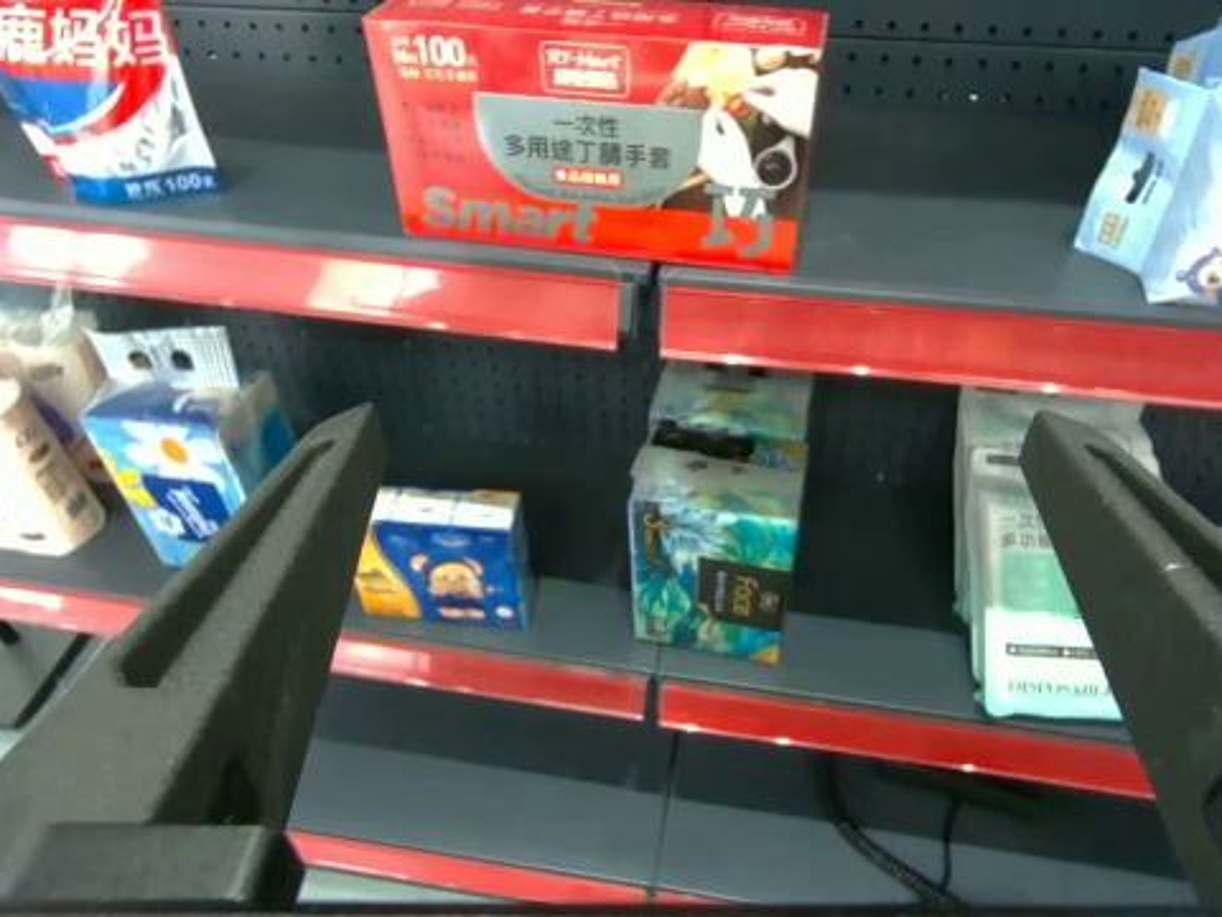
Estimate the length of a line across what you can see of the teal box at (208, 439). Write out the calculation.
Real size: about 15.8 cm
Opposite edges: (119, 490), (277, 401)
Size in the image = sqrt((277 - 119)^2 + (490 - 401)^2) = 181 px
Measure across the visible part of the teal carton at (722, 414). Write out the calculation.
Real size: about 13.1 cm
Opposite edges: (650, 409), (807, 422)
Size in the image = sqrt((807 - 650)^2 + (422 - 409)^2) = 158 px
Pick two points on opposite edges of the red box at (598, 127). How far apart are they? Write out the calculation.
Real size: about 23.3 cm
Opposite edges: (382, 113), (811, 141)
Size in the image = sqrt((811 - 382)^2 + (141 - 113)^2) = 430 px
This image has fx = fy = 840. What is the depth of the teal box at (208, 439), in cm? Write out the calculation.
Distance from the camera = focal length * real size / size in the image = 840 * 15.8 / 181 = 73.3 cm
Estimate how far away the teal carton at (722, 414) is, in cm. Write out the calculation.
Distance from the camera = focal length * real size / size in the image = 840 * 13.1 / 158 = 69.6 cm
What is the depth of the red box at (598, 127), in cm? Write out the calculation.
Distance from the camera = focal length * real size / size in the image = 840 * 23.3 / 430 = 45.5 cm
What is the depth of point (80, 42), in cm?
47.8
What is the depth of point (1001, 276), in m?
0.476
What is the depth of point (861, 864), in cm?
96.6
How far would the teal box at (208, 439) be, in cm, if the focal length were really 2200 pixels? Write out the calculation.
Distance from the camera = focal length * real size / size in the image = 2200 * 15.8 / 181 = 192.0 cm
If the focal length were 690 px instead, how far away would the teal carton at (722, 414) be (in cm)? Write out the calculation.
Distance from the camera = focal length * real size / size in the image = 690 * 13.1 / 158 = 57.2 cm
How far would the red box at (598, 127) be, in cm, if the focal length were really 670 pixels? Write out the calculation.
Distance from the camera = focal length * real size / size in the image = 670 * 23.3 / 430 = 36.3 cm
